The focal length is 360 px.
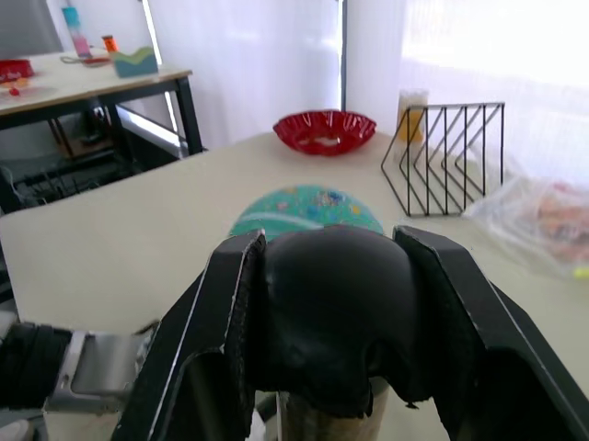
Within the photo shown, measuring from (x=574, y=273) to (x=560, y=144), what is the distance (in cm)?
37.3

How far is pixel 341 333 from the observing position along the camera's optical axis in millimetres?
62

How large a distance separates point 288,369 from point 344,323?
0.51 inches

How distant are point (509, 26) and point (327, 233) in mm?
845

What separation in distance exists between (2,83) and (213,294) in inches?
77.64

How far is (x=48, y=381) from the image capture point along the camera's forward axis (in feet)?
0.841

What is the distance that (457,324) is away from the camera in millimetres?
62

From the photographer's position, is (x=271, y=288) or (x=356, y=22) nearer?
(x=271, y=288)

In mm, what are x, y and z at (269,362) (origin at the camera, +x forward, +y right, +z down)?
(66, -5, 26)

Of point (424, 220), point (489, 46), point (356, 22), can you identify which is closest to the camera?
point (424, 220)

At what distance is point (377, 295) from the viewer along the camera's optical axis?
2.60 inches

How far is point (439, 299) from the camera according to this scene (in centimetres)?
6.8

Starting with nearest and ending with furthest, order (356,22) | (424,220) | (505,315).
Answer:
(505,315)
(424,220)
(356,22)

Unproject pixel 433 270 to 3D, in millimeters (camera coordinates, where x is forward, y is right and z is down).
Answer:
(71, 27, 10)

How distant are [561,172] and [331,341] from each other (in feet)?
2.795

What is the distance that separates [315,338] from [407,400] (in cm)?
2.0

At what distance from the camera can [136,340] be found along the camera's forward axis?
0.299 metres

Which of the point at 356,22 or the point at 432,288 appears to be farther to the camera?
the point at 356,22

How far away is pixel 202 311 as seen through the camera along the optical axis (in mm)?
62

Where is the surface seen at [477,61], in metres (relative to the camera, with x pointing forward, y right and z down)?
(0.773, 0.395, -0.347)

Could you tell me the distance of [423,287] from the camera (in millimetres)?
72

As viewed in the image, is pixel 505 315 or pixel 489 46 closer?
pixel 505 315

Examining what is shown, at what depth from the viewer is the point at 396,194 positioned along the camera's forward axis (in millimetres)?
652
